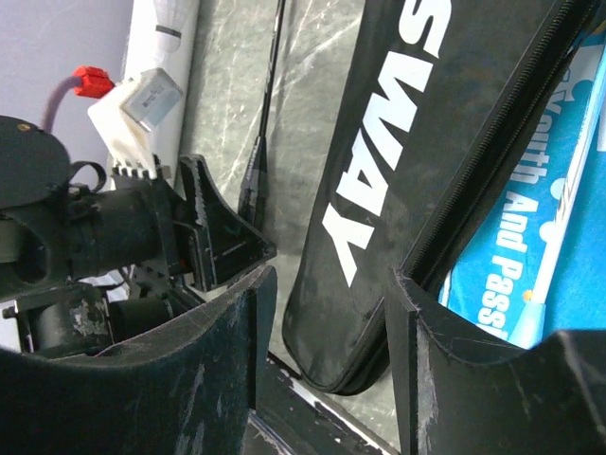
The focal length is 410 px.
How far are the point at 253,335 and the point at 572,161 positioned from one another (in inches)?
7.28

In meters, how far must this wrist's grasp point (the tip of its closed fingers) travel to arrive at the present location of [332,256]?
0.15

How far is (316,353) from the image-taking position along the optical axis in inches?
12.10

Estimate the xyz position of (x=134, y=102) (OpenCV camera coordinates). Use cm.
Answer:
(-11.1, -8.3, 28.6)

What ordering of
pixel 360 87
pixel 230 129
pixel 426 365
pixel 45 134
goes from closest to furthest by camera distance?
pixel 426 365, pixel 45 134, pixel 360 87, pixel 230 129

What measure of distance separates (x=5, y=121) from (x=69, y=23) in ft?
1.51

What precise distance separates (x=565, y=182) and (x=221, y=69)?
1.215 ft

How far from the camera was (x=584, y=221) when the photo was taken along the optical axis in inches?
7.82

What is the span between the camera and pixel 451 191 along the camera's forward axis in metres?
0.23

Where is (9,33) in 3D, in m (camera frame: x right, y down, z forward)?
(-0.371, -0.247, 0.559)

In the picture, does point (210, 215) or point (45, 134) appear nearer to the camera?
point (45, 134)

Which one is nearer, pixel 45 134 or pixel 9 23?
pixel 45 134

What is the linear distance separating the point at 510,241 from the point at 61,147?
0.26 metres

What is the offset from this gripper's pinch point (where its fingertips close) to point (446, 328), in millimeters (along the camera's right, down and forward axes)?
(20, 3, -65)

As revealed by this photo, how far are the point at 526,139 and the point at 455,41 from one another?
73mm

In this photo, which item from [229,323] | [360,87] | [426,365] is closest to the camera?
[426,365]

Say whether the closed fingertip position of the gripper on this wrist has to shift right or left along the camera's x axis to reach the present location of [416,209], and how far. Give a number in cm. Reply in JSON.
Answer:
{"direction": "right", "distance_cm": 6.0}

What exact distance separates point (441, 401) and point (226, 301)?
0.06 meters

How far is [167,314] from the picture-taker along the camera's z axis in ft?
1.56

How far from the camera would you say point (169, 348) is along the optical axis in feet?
0.25

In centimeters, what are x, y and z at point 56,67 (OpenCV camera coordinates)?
(-33.8, -22.0, 60.0)

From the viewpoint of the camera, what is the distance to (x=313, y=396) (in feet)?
1.15

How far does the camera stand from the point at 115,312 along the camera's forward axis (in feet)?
1.48

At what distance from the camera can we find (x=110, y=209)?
288mm

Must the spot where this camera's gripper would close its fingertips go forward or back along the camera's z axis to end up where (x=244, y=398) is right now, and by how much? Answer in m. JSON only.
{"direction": "back", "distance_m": 0.043}

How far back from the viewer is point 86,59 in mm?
619

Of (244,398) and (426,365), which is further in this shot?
(244,398)
